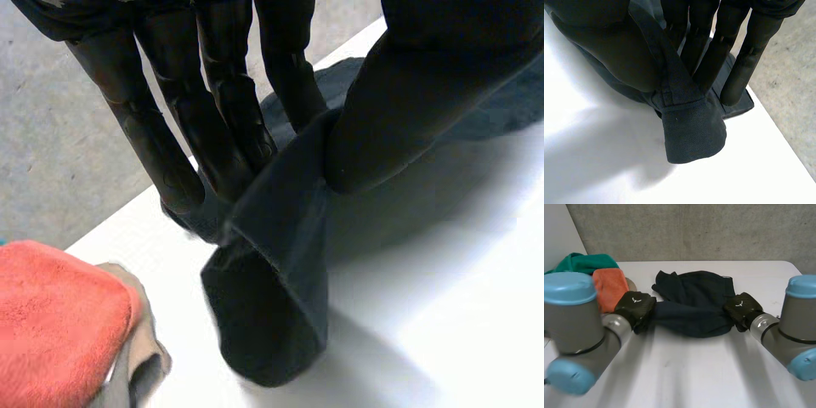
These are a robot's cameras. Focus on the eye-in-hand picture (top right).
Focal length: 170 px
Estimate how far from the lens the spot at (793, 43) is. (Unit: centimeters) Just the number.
53.2

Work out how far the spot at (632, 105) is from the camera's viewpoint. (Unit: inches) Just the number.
8.5

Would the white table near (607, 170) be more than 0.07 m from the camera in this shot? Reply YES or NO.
YES

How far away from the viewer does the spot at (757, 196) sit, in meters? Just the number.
0.286

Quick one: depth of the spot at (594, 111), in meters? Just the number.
0.179

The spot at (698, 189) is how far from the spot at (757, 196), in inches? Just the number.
5.5

